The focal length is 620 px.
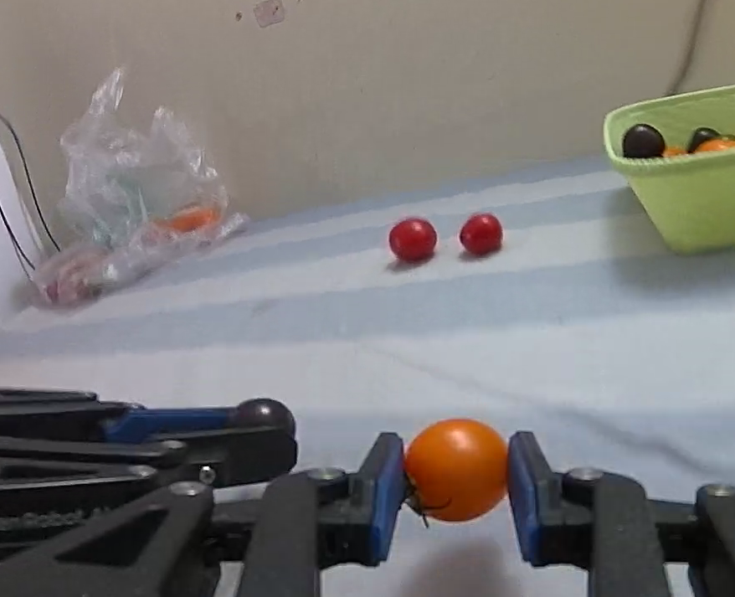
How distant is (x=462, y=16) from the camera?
515 mm

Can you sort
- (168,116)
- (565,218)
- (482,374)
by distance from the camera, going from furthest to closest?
(168,116) > (565,218) > (482,374)

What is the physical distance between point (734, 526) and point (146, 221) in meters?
0.671

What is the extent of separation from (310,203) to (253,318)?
29.1cm

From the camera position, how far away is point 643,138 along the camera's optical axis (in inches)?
12.73

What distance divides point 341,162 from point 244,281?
205 millimetres

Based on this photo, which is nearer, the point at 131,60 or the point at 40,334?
the point at 40,334

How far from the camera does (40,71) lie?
0.749 metres

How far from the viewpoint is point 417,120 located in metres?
0.584

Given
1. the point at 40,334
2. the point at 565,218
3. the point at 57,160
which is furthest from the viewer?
the point at 57,160

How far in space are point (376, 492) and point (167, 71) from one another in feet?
2.234

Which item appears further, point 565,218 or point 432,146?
point 432,146

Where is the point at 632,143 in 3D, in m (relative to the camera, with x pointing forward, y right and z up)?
(0.326, 0.150, 0.090)

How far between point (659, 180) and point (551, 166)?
279 mm

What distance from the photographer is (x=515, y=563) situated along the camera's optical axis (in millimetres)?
172

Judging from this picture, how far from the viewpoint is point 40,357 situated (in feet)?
1.722

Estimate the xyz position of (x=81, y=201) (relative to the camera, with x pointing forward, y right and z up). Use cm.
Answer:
(65.6, -33.1, 11.0)

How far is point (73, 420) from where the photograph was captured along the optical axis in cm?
21.1

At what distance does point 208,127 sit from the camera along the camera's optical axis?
68.3 centimetres

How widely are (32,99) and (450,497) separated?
2.922ft

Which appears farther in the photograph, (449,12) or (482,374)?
(449,12)

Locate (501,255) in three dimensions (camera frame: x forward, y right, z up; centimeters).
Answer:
(36.5, 7.9, 2.6)

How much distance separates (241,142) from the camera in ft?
2.221
